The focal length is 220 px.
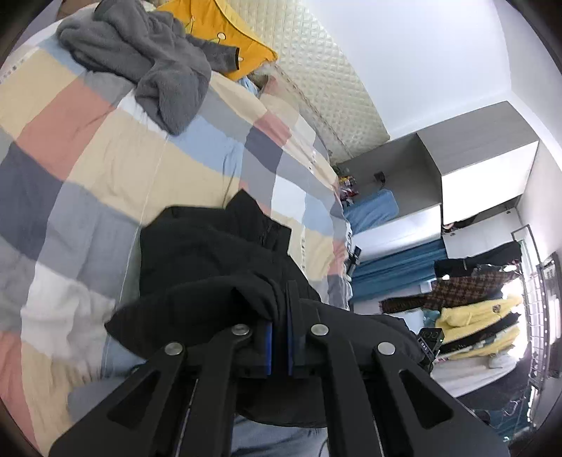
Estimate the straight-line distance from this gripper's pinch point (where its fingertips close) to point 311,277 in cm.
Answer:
65.7

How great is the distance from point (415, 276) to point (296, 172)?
5.718ft

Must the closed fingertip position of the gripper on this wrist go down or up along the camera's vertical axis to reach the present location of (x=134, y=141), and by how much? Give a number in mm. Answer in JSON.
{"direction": "up", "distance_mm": 229}

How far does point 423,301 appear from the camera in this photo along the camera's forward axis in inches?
45.79

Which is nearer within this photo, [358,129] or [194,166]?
[194,166]

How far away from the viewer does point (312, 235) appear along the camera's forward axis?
87.7 centimetres

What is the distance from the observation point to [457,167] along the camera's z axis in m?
0.961

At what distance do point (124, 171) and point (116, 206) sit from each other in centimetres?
8.0

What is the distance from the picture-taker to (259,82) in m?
0.976

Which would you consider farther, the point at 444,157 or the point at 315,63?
the point at 444,157

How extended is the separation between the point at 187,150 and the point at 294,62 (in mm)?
862

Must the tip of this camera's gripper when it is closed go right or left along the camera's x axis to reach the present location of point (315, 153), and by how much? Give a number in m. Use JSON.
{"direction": "right", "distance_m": 0.194}

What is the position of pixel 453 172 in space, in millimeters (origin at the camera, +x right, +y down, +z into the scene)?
(1100, -371, 984)

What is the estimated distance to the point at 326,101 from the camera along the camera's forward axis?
1.101m

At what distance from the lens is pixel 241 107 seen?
2.269ft

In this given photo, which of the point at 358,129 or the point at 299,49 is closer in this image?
the point at 299,49

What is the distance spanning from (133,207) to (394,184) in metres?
1.808

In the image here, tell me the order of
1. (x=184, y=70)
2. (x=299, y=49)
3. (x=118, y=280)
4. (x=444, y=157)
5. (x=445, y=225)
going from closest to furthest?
(x=118, y=280), (x=184, y=70), (x=299, y=49), (x=444, y=157), (x=445, y=225)

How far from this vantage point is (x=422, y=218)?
145.8 centimetres

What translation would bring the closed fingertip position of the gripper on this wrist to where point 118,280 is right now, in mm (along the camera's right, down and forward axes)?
(-253, 43, 138)

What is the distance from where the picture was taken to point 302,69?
0.924 meters

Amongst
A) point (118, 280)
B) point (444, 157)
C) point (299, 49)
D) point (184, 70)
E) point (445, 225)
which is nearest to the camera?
point (118, 280)

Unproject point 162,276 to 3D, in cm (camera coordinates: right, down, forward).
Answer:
(-17.2, 6.5, 28.1)

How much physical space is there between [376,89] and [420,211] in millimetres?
944

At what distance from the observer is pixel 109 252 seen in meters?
0.265

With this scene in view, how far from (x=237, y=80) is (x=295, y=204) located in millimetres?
620

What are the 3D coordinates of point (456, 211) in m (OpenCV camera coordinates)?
(1.435, -0.160, 1.296)
